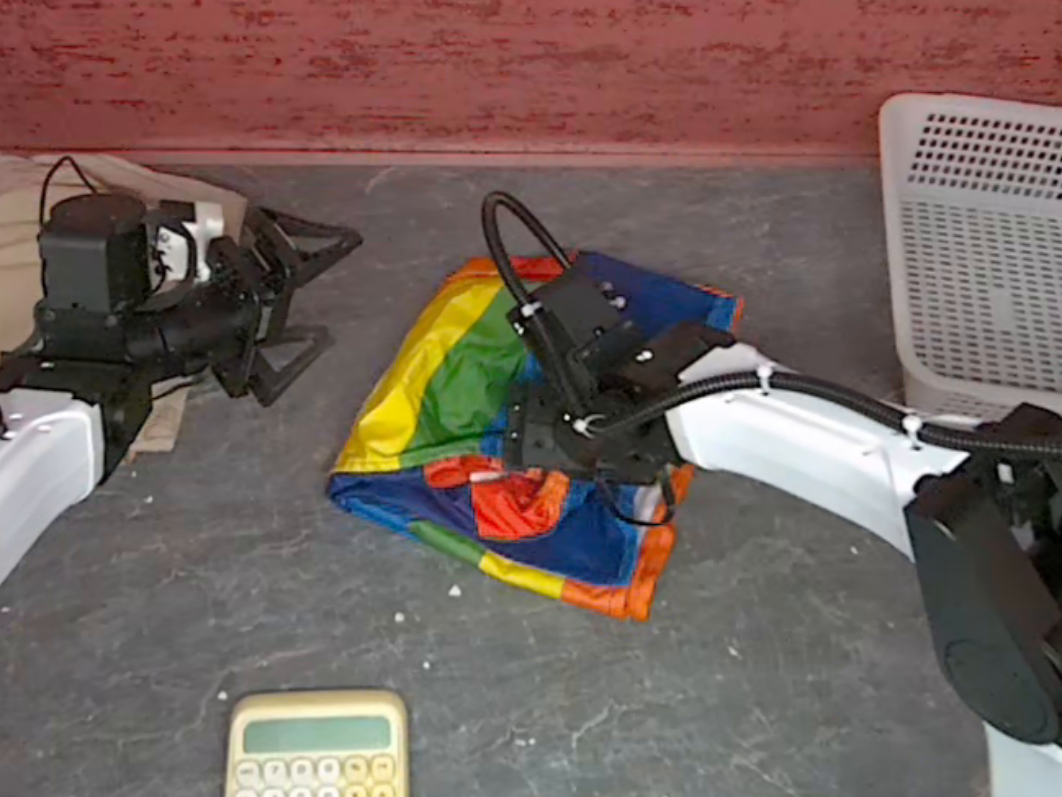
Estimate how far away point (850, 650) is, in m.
0.91
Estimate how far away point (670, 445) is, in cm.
69.9
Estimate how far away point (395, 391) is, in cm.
98.1
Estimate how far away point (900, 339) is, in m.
0.98
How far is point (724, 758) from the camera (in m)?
0.86
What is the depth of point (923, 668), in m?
0.91
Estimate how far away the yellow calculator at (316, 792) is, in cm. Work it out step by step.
Endpoints: (223, 792), (409, 792)
Physical size ≈ 12.9 cm
Size in pixels = 409 − 223 = 186 px
Focal length ≈ 1180 px
Depth = focal length × physical size / size in pixels = 1180 × 12.9 / 186 = 81.8 cm
